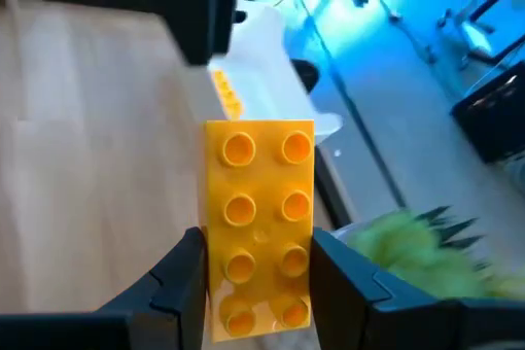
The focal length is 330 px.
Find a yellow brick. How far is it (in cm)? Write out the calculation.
Position in the image: (259, 150)
Endpoints: (258, 120), (258, 334)
Size in pixels = 334 - 120 = 214 px
Actual size: about 6.0 cm
Distance from the camera = focal length * actual size / size in pixels = 330 * 6.0 / 214 = 9.3 cm
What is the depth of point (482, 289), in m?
0.213
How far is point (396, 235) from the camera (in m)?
0.211
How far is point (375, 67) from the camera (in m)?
2.333
